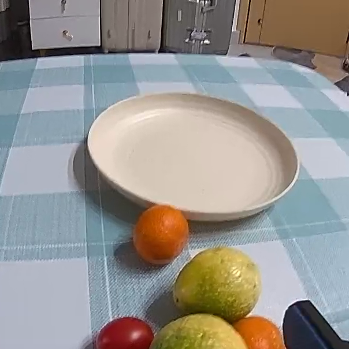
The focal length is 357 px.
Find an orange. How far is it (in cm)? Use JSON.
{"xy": [160, 233], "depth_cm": 26.8}
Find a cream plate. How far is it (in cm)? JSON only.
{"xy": [191, 153], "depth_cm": 40.5}
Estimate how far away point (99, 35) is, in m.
1.90
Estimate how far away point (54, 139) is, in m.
0.43
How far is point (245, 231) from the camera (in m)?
0.32
